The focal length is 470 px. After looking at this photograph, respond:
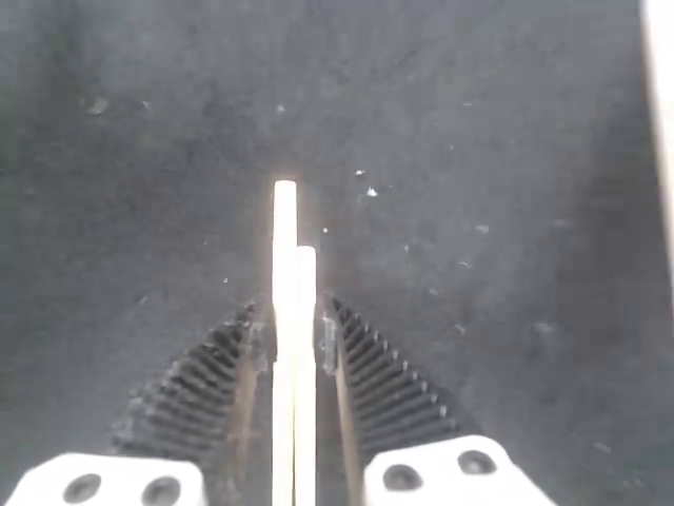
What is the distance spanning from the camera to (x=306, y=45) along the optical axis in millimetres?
114

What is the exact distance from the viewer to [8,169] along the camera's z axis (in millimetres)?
122

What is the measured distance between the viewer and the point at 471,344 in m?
0.15

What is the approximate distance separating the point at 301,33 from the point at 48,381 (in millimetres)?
128

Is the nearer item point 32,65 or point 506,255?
point 32,65

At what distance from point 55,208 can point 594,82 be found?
5.69 inches

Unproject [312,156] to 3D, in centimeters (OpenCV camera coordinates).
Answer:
(-1.0, -2.6, 12.5)

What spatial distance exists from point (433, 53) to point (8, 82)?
10.3 cm

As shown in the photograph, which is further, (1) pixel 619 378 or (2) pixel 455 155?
(1) pixel 619 378

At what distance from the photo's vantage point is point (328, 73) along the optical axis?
0.384ft

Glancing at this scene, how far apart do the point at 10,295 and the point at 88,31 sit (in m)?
0.08

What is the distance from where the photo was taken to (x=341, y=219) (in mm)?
133

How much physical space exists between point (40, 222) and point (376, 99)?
95 millimetres

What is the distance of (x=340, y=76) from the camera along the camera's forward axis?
0.12m

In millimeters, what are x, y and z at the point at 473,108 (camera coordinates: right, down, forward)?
(32, -38, 123)

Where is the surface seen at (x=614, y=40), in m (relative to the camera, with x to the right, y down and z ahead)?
(0.066, -0.053, 0.118)

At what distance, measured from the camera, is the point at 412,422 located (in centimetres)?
8.6

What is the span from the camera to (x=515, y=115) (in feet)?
0.41

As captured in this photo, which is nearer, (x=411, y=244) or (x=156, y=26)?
(x=156, y=26)

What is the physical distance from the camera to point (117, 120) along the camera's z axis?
0.389ft

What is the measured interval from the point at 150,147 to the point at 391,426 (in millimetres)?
90
